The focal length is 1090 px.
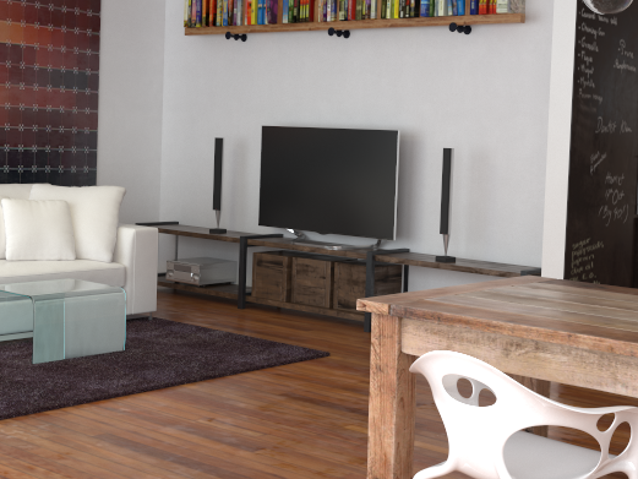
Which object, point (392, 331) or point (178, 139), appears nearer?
point (392, 331)

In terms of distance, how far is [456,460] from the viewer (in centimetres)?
269

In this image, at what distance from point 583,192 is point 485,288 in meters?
2.40

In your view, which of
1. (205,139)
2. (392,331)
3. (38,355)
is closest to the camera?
(392,331)

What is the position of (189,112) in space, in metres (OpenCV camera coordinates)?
(-0.99, -0.98, 8.47)

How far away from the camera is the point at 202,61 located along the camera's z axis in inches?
329

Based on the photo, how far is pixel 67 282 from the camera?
242 inches

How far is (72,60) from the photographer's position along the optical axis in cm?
804

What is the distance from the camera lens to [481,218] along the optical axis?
665 cm

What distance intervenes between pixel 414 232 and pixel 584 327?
4.22 meters

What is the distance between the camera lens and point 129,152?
849 centimetres

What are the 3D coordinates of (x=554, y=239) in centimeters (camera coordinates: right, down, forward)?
(125, 0, 569)

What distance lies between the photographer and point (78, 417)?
185 inches

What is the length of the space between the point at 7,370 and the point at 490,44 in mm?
3305

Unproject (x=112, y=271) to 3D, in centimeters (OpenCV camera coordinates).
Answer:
(-123, 19, 671)

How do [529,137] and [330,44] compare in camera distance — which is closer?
[529,137]

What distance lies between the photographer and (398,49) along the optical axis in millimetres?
7041

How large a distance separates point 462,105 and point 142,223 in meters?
2.84

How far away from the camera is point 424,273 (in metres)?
6.98

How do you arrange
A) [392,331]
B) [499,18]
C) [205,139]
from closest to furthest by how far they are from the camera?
[392,331] → [499,18] → [205,139]

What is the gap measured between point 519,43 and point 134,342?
2.83m

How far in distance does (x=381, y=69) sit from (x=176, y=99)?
2070mm

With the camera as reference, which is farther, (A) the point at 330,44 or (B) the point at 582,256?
(A) the point at 330,44
